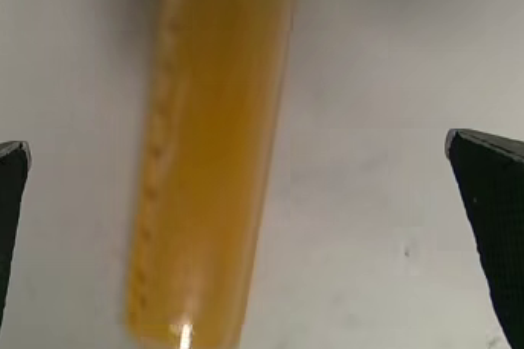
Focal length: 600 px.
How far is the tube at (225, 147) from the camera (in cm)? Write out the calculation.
Real span ~ 2.9 cm
Edges: (145, 140), (270, 152)
Apparent span = sqrt((270 - 145)**2 + (152 - 140)**2) = 126 px
Distance = focal length * real span / apparent span = 600 * 2.9 / 126 = 13.8 cm
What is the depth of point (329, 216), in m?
0.147
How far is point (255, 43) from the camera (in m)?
0.129
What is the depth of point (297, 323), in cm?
15.2
